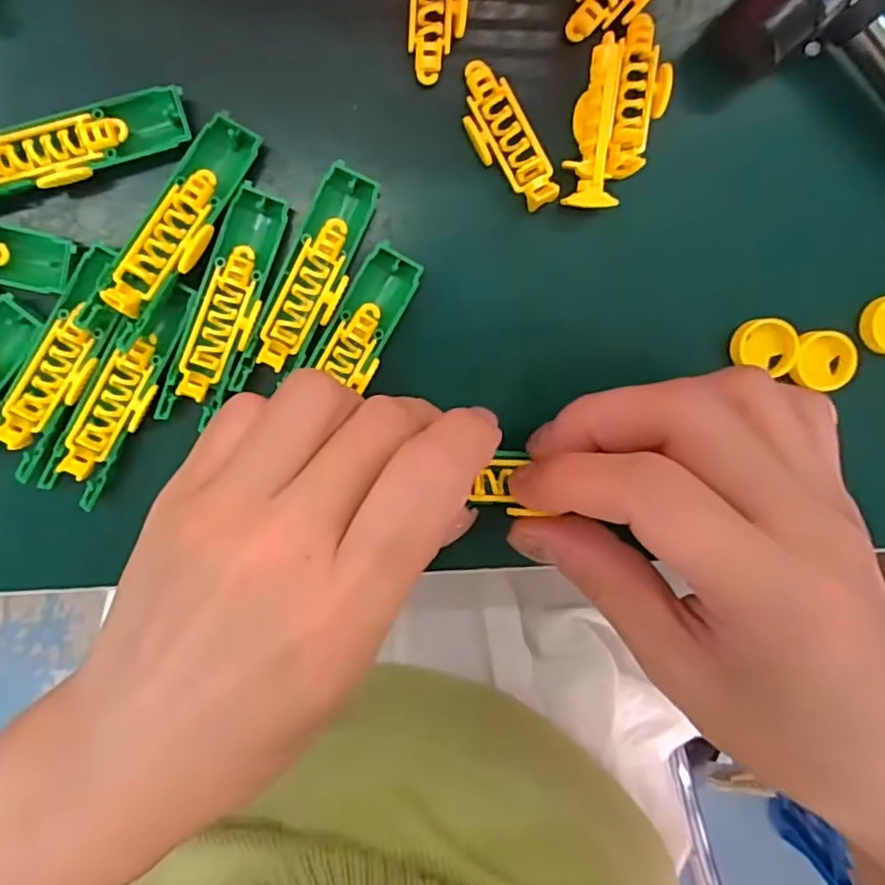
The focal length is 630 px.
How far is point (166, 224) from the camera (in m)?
0.18
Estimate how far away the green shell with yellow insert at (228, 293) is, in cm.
19.7
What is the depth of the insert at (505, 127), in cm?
19.4
